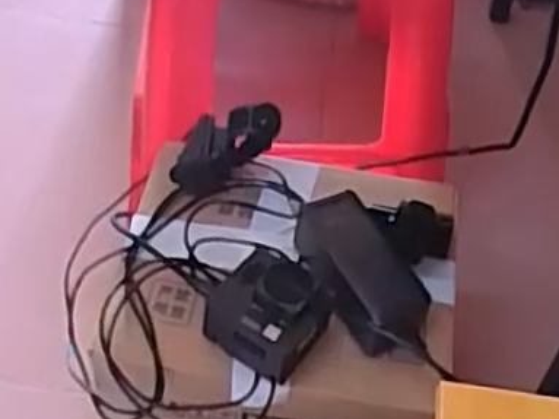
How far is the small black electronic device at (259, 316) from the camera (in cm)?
71.3
